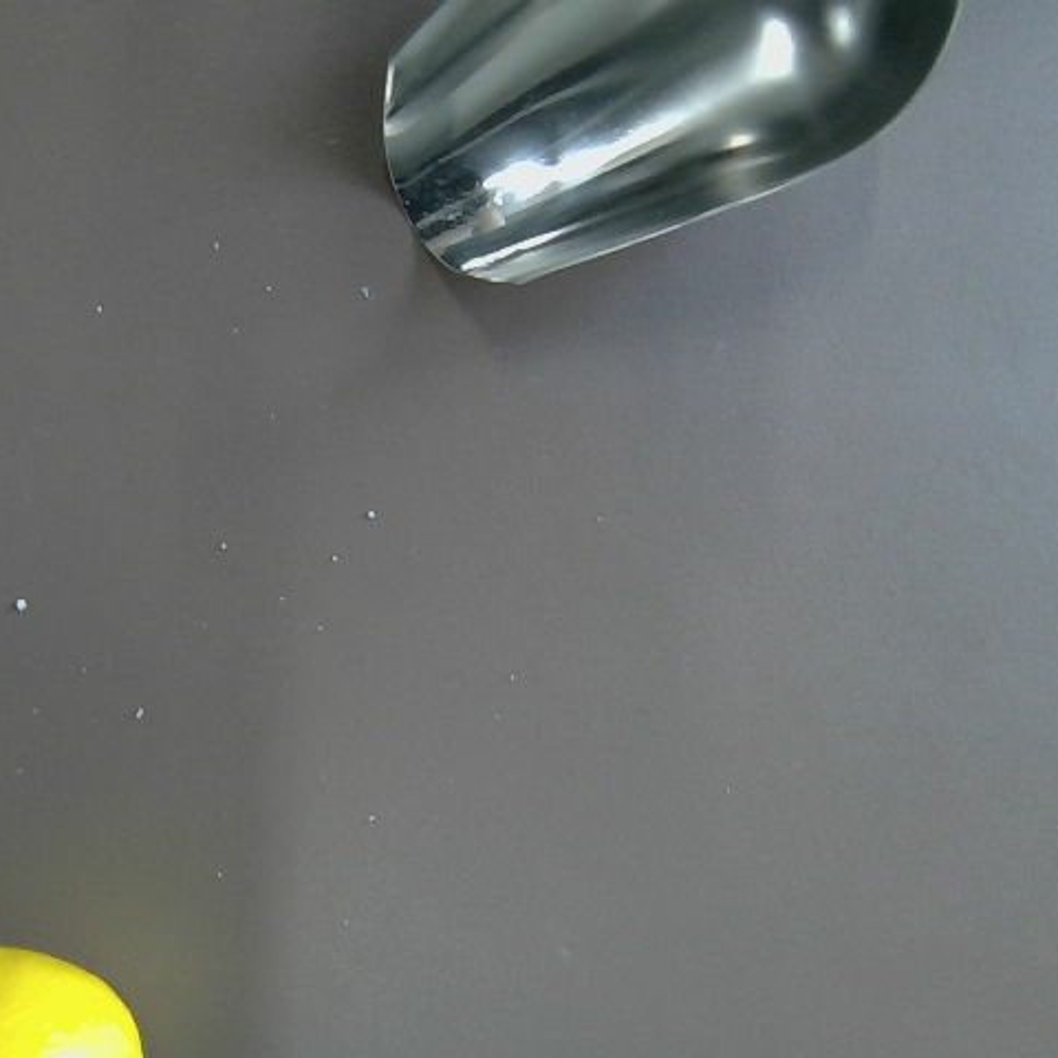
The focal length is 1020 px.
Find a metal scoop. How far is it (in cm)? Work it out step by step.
Position in the image: (563, 131)
Opposite edges: (386, 141), (862, 141)
Size in the image = 862 - 386 = 476 px
Real size ≈ 12.5 cm
Depth = focal length * real size / size in the image = 1020 * 12.5 / 476 = 26.8 cm
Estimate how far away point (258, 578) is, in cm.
29.6
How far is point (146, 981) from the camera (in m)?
0.299
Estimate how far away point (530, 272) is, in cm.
28.3
